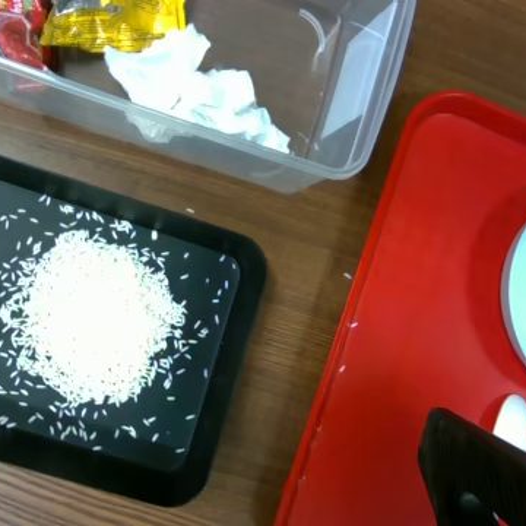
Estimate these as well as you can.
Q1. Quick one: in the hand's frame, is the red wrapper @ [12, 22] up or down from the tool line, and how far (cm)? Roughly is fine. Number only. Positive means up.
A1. +8

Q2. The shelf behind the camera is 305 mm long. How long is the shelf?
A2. The shelf is 305 mm long.

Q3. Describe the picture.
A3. A wooden table holds a black tray with a pile of white rice-like grains, a red tray with white items at its edge, and a clear bin containing wrappers and crumpled tissue.

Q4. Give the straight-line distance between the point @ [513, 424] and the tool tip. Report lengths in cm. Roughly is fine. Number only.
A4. 38

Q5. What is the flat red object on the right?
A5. It is a red tray.

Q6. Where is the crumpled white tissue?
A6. In the clear plastic bin

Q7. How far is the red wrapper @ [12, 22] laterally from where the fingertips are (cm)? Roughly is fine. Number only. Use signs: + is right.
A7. -12

